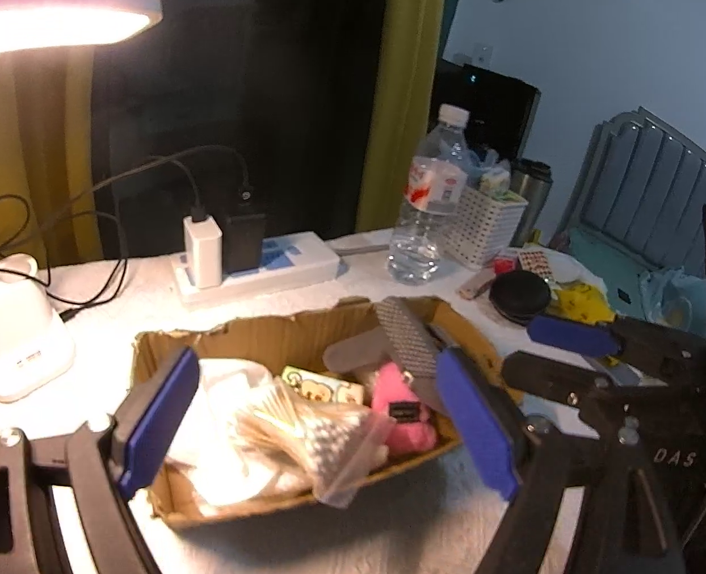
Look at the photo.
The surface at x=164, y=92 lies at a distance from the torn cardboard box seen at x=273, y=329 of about 59 cm.
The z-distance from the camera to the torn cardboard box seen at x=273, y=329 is 25 cm.
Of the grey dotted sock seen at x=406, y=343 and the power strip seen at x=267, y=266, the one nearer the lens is the grey dotted sock.
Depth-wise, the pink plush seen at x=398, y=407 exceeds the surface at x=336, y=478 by 8 cm.
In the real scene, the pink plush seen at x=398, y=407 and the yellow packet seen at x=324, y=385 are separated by 6 cm, point to point.
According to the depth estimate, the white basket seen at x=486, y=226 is 48 cm from the camera.
